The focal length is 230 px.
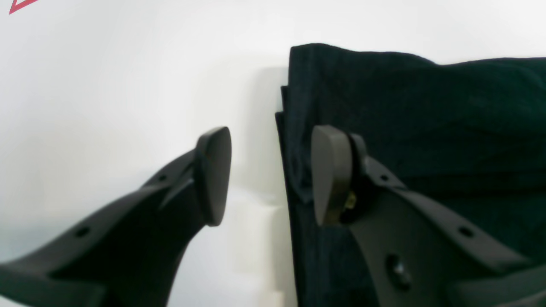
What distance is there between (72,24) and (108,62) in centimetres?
7.0

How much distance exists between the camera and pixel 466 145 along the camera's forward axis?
0.536 ft

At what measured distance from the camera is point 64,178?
0.212 m

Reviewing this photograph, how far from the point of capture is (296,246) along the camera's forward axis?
0.554 feet

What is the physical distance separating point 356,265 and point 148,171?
182 mm

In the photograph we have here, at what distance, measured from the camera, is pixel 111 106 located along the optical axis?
214mm

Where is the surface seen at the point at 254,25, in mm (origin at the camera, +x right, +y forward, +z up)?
(-20, 202, 114)

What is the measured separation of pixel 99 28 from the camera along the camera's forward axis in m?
0.230

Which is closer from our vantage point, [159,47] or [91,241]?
[91,241]

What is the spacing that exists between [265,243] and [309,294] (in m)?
0.046

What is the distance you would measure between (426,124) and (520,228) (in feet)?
0.311

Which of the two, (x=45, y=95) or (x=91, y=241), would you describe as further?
(x=45, y=95)

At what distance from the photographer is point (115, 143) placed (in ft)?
0.683

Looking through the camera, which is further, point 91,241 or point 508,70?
point 508,70

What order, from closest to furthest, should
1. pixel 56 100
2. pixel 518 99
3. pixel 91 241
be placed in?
pixel 91 241 < pixel 518 99 < pixel 56 100

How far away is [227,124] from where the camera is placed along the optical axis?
0.194m

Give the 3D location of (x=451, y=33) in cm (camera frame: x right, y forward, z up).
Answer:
(13.5, 17.8, 9.5)

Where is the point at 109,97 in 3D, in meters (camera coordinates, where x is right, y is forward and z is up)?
(-0.158, 0.216, 0.055)

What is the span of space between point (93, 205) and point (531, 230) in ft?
1.119

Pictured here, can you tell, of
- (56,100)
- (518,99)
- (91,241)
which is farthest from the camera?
(56,100)

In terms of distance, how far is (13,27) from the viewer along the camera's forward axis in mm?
249

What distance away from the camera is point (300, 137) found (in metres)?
0.167

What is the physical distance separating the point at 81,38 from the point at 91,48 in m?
0.019
